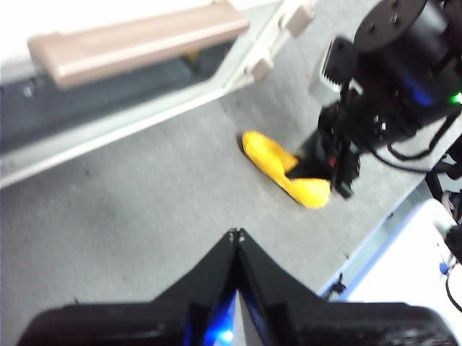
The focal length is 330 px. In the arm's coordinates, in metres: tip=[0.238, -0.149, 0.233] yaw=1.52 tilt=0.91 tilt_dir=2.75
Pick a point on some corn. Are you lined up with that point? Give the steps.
Corn: at (281, 169)
Spot straight below the gripper: (144, 307)
Error right in the image ≈ 0.140 m
Error up in the image ≈ 0.157 m
Image right, in the arm's axes = (cos(yaw), sin(yaw)) = (cos(1.52), sin(1.52)) = (0.051, 0.999)
Image up, in the arm's axes = (-sin(yaw), cos(yaw)) = (-0.999, 0.051)
Move = error right · image right + error up · image up = 0.140 · (0.051, 0.999) + 0.157 · (-0.999, 0.051) = (-0.150, 0.148) m
Target = tip + move = (0.238, -0.149) + (-0.150, 0.148) = (0.088, -0.001) m
Distance to move = √((-0.150)² + 0.148²) = 0.211 m
Lined up (within 0.02 m)? 0.211 ≥ 0.02, so no
